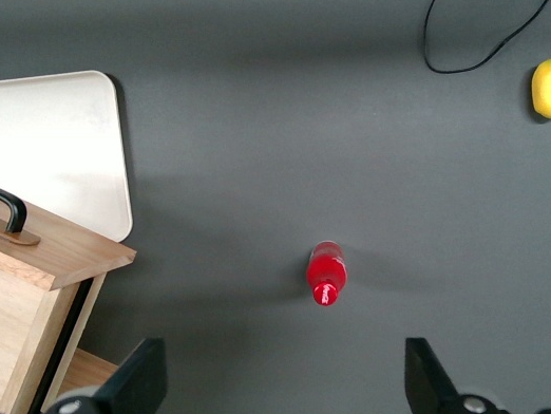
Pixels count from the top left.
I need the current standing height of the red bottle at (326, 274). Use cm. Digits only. 18.9
